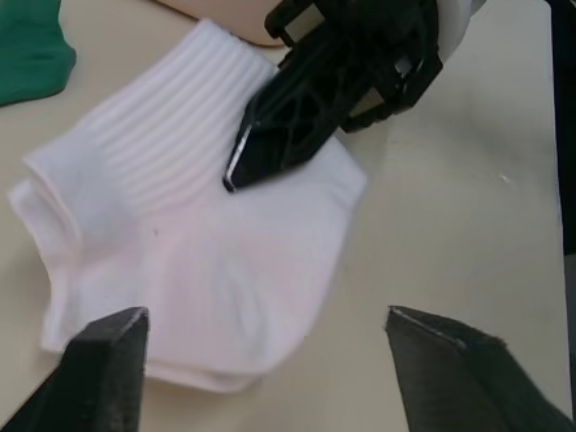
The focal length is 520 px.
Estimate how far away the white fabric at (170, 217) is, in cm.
16.3
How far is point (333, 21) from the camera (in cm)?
18.4
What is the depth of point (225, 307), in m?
0.15
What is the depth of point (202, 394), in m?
0.17
